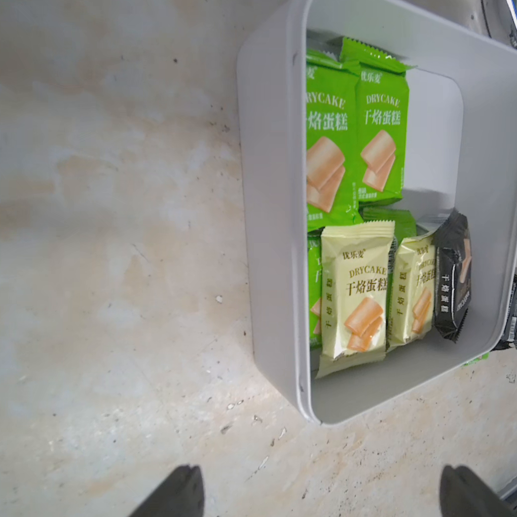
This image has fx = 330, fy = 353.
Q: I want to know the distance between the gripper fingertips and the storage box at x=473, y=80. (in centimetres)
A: Around 24.1 cm.
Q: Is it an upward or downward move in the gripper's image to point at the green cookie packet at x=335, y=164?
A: Up.
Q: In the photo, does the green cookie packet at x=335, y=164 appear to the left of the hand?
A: No.
